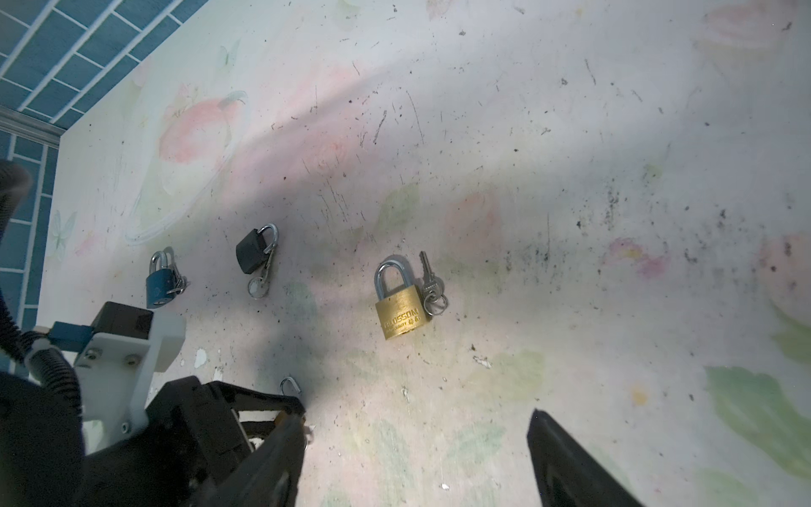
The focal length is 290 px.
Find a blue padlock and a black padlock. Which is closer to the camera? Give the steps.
Blue padlock: at (164, 280), depth: about 33.2 cm
Black padlock: at (254, 249), depth: about 27.2 cm
Depths: 27.2 < 33.2
Answer: black padlock
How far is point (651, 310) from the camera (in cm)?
15.3
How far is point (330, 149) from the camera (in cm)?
26.5
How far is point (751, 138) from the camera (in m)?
0.15
